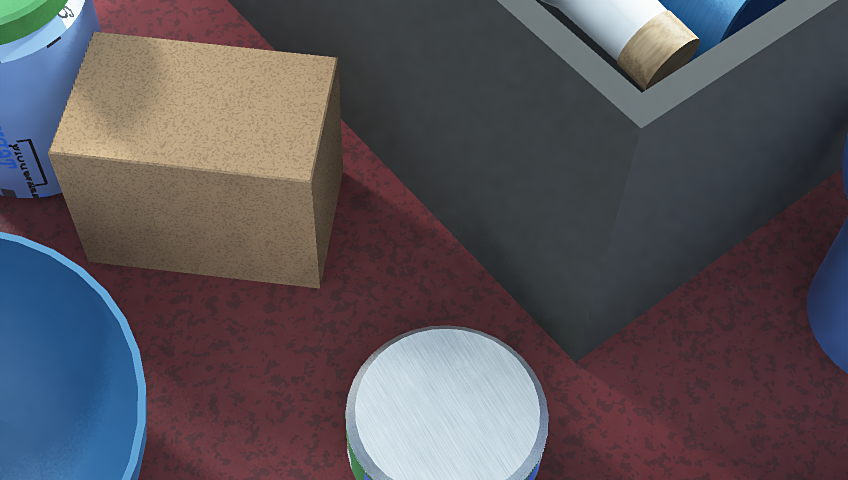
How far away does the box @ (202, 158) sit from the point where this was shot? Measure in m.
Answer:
0.505
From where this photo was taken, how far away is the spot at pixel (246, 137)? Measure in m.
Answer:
0.512
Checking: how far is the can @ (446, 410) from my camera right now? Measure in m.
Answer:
0.498
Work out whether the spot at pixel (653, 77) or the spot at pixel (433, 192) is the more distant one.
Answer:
spot at pixel (433, 192)
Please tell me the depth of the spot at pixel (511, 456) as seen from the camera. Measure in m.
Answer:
0.488
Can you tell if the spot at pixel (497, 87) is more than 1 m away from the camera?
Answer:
no
